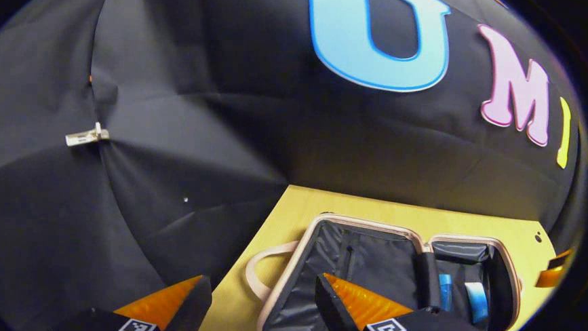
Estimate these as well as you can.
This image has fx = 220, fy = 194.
Query: Which of point 308,32 and point 428,150 is at the front, depth-wise? Reply in plain English.
Result: Depth-wise, of point 308,32 and point 428,150, the nearer is point 308,32.
Query: Of point 260,125 and point 223,319, which sits deeper in the scene? Reply in plain English.
Result: Of point 260,125 and point 223,319, the one with the larger depth is point 260,125.
Query: Between point 428,150 and point 223,319, what's the distance? Reply in plain English.
Result: Point 223,319 lies at a distance from point 428,150 of about 21.7 in.
Query: Which is farther out, point 393,135 or point 264,270? Reply in plain English.
Result: From the camera's viewpoint, the farther of point 393,135 and point 264,270 is point 393,135.
Query: From the camera, how far is point 177,67? Reply in plain English.
Result: The camera is separated from point 177,67 by 16.2 in.
